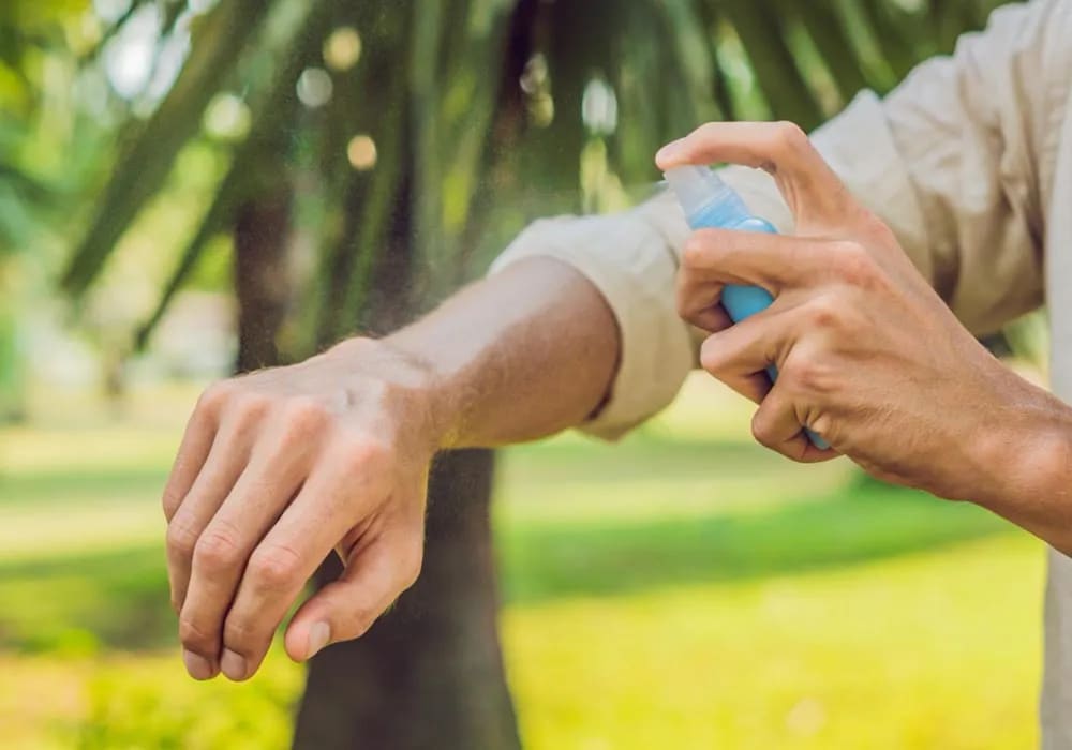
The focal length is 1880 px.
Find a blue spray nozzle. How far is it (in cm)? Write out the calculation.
Position in the image: (726, 215)
Opposite edges: (694, 166), (818, 447)
Apparent span = sqrt((818 - 694)^2 + (447 - 166)^2) = 307 px
True span ≈ 11.5 cm
Distance from the camera = focal length * true span / apparent span = 1880 * 11.5 / 307 = 70.4 cm
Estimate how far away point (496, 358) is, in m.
0.791
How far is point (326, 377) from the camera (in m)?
0.709
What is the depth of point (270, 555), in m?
0.652
